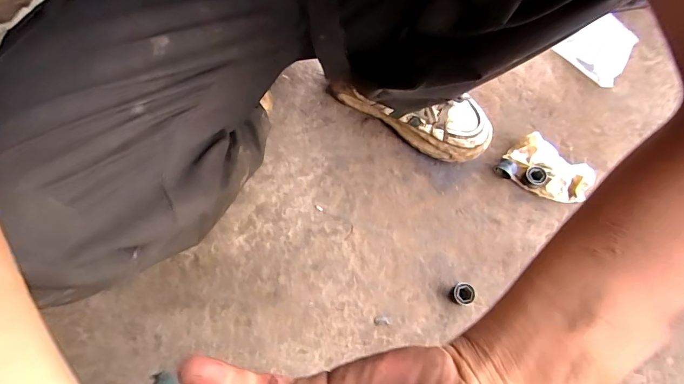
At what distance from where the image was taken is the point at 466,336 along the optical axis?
0.639ft

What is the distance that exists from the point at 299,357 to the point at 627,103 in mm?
668

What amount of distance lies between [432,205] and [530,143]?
183mm

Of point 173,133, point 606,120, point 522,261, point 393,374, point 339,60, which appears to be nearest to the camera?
point 393,374

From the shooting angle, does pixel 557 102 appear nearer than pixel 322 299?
No

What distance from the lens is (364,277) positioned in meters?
0.56

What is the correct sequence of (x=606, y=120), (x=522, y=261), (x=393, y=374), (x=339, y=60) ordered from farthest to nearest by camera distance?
(x=606, y=120)
(x=522, y=261)
(x=339, y=60)
(x=393, y=374)

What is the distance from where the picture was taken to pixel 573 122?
0.65 metres

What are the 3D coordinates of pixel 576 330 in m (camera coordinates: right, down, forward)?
(0.100, 0.059, 0.167)

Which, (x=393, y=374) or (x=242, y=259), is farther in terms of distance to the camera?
(x=242, y=259)

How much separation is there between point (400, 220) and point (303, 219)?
146mm

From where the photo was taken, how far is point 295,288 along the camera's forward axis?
558 millimetres

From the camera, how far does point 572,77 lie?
0.69 metres

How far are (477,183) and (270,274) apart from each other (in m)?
0.35

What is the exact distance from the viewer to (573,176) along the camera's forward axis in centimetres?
58.7

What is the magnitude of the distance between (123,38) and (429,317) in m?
0.48

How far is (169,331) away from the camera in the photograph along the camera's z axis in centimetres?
54.6

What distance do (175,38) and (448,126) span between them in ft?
1.30

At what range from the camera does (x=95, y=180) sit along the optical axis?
23.5cm

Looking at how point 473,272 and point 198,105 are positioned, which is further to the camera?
point 473,272

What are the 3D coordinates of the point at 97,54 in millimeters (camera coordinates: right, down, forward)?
(-168, -95, 268)

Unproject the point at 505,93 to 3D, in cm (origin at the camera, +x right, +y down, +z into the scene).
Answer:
(27.9, -16.8, 66.7)

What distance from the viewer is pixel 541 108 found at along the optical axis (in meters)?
0.67
